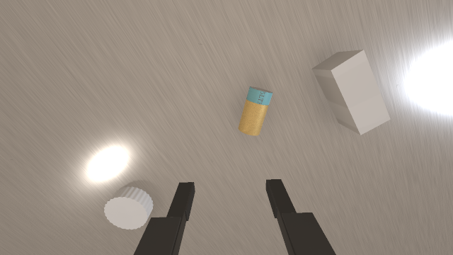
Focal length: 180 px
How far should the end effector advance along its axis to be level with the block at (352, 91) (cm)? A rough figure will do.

~2 cm

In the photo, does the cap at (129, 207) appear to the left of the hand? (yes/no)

Yes

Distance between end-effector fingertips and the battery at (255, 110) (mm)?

~82 mm

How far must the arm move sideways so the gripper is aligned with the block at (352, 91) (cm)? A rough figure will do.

Right by 11 cm

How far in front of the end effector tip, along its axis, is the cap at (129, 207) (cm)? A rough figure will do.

~4 cm

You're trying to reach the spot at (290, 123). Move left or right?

Right

